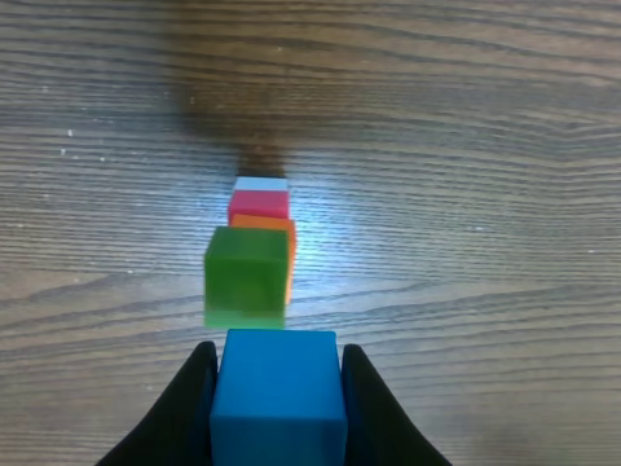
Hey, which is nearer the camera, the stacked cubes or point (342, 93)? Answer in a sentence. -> The stacked cubes are nearer the lens.
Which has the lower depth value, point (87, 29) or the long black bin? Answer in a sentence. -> I don't see any long black bin in this image.
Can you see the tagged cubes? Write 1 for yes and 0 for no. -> 0
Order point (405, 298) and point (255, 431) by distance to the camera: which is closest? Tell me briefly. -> Point (255, 431), it seems.
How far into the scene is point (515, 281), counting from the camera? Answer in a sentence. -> It's about 25.4 centimeters away.
